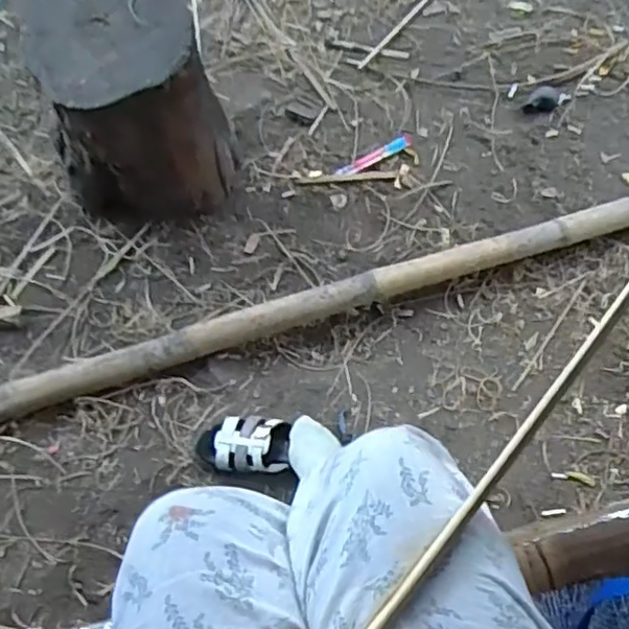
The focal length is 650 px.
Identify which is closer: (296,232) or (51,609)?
(51,609)

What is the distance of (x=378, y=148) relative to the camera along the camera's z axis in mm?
1394

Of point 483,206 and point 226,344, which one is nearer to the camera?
point 226,344

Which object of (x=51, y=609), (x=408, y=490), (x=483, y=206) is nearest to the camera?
(x=408, y=490)

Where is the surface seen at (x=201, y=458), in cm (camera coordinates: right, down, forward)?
(-19.6, 25.9, 113.9)

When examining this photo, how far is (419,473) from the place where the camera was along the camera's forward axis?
45.6cm

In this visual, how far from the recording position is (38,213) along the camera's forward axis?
1.397 metres

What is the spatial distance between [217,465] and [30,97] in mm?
914

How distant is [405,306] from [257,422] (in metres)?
0.368

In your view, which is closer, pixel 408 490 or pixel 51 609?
pixel 408 490

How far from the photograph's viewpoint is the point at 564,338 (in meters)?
1.207

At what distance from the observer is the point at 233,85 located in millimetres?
1458

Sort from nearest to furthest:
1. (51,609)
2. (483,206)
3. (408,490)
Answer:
(408,490) < (51,609) < (483,206)

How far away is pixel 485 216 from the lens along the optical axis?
1.315 m

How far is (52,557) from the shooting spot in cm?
109.0

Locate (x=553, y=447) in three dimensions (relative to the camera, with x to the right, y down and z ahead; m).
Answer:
(0.438, 0.244, 1.121)

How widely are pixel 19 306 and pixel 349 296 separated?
2.026 ft

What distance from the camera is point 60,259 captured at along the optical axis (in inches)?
53.11

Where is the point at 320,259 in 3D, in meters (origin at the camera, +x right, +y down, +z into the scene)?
(0.018, -0.096, 1.314)

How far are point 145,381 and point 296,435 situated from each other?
0.366 m

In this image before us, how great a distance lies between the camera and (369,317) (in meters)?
1.257

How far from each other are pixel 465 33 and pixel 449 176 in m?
0.329

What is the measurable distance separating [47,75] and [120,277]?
1.182 ft
